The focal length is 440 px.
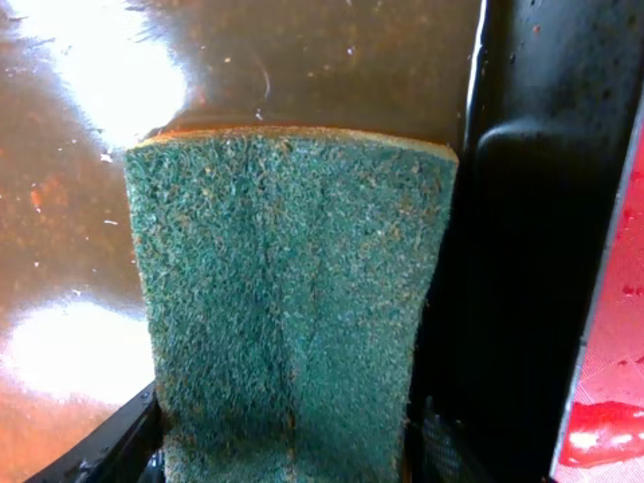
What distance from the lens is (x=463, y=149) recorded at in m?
0.09

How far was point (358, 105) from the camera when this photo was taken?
0.09m

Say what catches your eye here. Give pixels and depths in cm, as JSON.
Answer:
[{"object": "green scouring sponge", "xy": [289, 295], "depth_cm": 7.9}]

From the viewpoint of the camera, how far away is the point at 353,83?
0.09 meters

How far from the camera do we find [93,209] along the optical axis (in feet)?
0.33

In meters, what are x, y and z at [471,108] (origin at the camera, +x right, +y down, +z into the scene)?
(0.030, -0.027, 0.089)

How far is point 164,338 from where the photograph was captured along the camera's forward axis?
80 millimetres

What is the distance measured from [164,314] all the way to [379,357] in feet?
0.13

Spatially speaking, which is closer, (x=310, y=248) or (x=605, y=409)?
(x=310, y=248)

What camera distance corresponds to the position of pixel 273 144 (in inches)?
2.84

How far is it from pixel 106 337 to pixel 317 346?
0.201 ft

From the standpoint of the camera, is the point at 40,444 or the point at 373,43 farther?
the point at 40,444

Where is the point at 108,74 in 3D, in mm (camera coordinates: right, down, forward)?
(-46, -36, 91)

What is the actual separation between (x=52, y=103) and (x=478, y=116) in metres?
0.09

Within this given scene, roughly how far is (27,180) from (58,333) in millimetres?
40

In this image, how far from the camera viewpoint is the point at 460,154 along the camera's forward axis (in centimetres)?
9.1

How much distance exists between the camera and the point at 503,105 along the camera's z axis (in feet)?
0.27
